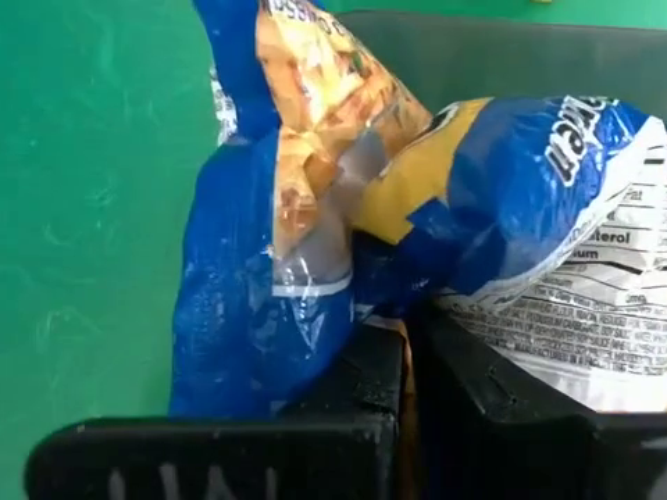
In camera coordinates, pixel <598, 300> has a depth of 88 mm.
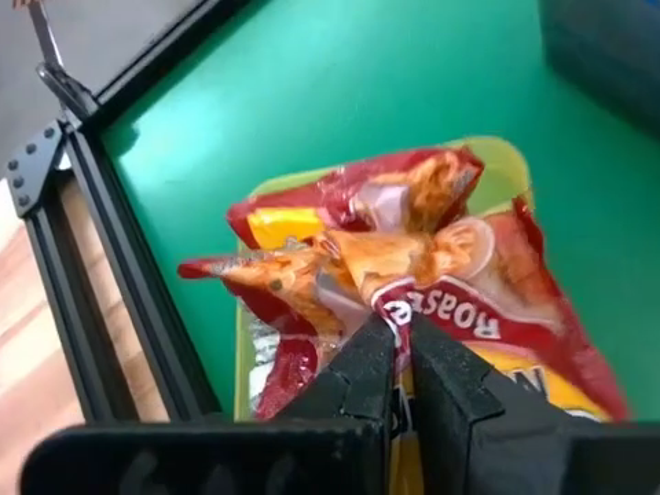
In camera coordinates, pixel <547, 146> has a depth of 229 mm.
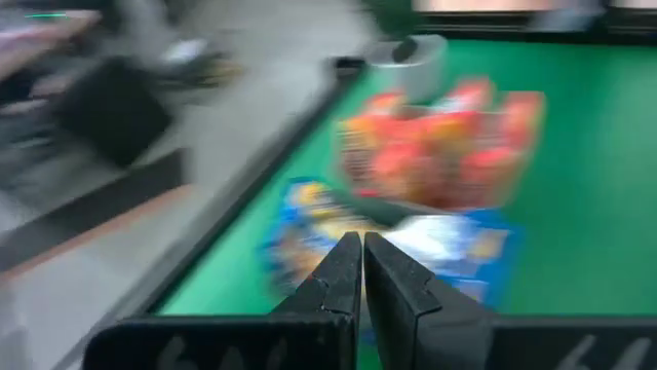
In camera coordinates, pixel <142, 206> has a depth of 2086 mm.
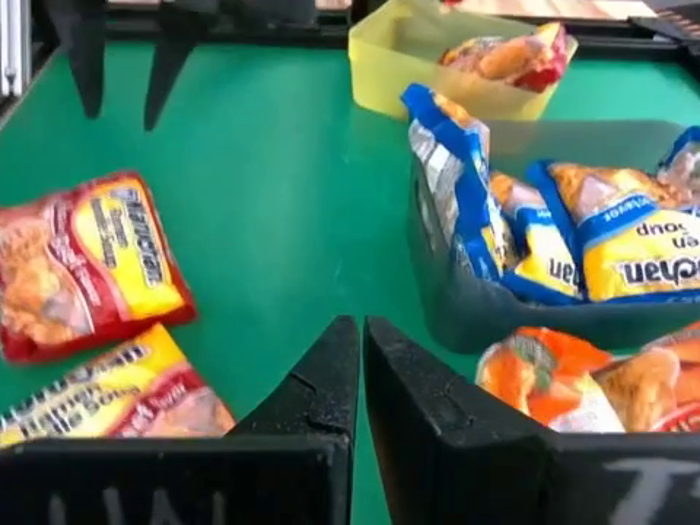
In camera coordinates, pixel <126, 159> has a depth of 393 mm.
